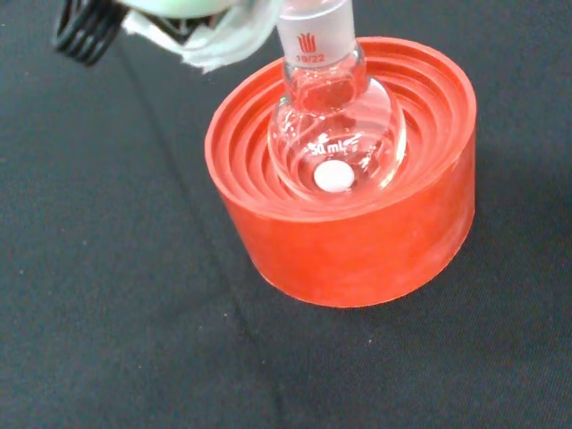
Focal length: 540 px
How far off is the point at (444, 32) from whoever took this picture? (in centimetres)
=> 28.6
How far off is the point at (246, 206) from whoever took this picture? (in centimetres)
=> 17.3
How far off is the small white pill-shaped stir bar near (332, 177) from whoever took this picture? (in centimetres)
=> 17.9
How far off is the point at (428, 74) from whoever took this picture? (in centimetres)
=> 19.6
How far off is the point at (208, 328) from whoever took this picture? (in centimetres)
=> 20.7
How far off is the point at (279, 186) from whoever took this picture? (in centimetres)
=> 20.0
